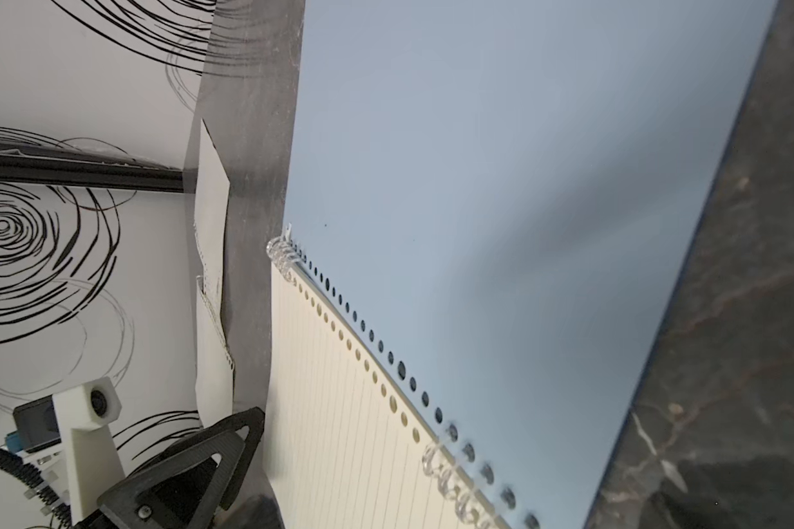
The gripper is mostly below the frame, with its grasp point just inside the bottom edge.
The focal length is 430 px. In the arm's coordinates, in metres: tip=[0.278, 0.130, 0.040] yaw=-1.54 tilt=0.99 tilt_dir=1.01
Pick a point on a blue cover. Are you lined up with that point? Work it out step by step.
Blue cover: at (535, 31)
Spot straight below the gripper: (563, 473)
Error right in the image ≈ -0.006 m
Error up in the image ≈ 0.113 m
Image right, in the arm's axes = (cos(yaw), sin(yaw)) = (cos(-1.54), sin(-1.54)) = (0.031, -1.000)
Image up, in the arm's axes = (-sin(yaw), cos(yaw)) = (1.000, 0.031)
Move = error right × image right + error up × image up = -0.006 × (0.031, -1.000) + 0.113 × (1.000, 0.031) = (0.113, 0.010) m
New position = tip + move = (0.278, 0.130) + (0.113, 0.010) = (0.391, 0.140) m
Length of the move = √(0.113² + 0.010²) = 0.113 m
Lined up (within 0.02 m)? 0.113 ≥ 0.02, so no
